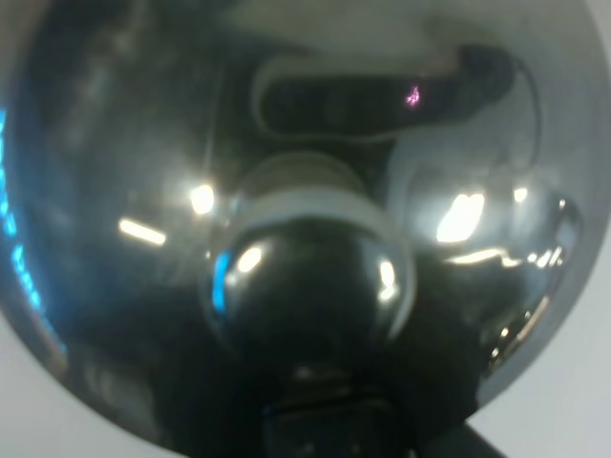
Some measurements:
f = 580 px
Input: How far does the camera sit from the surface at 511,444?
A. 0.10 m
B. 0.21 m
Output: B
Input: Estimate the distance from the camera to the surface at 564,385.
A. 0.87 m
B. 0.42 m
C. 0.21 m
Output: C
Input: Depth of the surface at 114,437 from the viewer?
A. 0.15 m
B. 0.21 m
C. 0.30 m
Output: B
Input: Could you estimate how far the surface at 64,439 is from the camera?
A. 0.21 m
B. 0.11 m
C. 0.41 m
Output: A
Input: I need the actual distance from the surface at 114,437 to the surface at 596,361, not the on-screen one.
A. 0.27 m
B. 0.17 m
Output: B
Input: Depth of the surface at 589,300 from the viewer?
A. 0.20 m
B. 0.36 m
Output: A
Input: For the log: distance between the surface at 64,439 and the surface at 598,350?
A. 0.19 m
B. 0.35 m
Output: A
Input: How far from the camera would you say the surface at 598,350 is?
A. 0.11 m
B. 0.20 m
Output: B
